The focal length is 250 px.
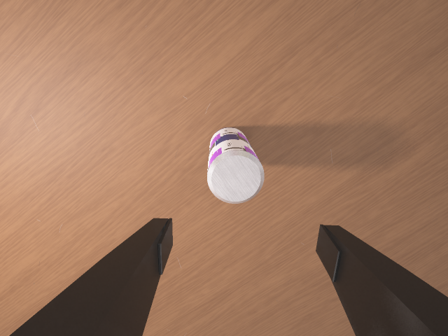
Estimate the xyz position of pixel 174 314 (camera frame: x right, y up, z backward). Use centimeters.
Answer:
(-8.8, -26.1, -45.0)

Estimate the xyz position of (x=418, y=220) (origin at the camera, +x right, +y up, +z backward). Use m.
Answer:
(0.313, -0.085, -0.406)

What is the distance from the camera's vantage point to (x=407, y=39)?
321mm

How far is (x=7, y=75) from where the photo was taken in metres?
0.319

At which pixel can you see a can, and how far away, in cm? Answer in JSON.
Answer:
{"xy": [233, 167], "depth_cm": 22.6}

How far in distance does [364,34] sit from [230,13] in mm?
171

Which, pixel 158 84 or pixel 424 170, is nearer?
pixel 158 84

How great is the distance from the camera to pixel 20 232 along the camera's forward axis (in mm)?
389

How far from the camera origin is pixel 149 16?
30.4 cm

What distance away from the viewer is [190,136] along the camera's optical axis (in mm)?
351

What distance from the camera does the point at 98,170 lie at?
362mm

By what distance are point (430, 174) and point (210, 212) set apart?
0.337 m

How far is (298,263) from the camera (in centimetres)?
42.5

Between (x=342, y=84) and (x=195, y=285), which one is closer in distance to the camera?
(x=342, y=84)

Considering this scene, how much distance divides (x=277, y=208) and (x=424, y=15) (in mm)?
312

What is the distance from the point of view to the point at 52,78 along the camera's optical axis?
1.056ft

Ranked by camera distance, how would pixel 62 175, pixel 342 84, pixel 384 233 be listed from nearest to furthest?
pixel 342 84 → pixel 62 175 → pixel 384 233

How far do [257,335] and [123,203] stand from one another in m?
0.349
